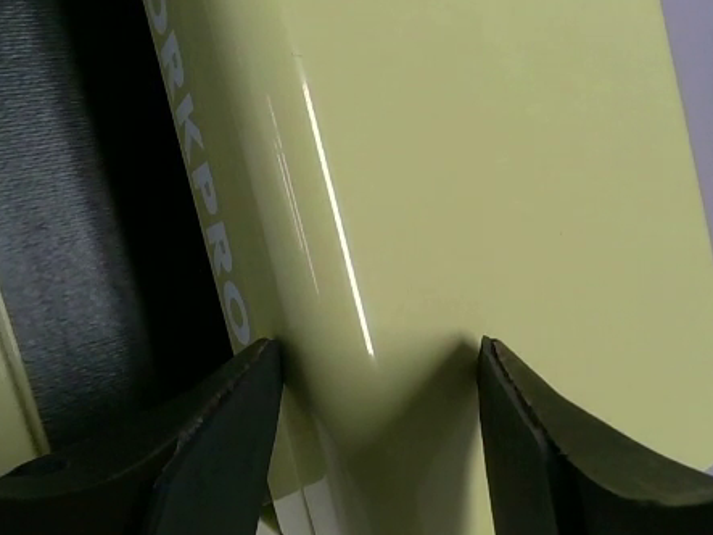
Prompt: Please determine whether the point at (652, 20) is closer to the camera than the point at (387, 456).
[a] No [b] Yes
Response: [a] No

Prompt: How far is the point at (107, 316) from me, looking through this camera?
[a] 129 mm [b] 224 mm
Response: [b] 224 mm

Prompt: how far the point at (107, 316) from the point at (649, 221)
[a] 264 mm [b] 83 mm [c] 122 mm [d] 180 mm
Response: [d] 180 mm

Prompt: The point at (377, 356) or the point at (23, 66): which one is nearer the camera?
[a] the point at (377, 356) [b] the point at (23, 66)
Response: [a] the point at (377, 356)

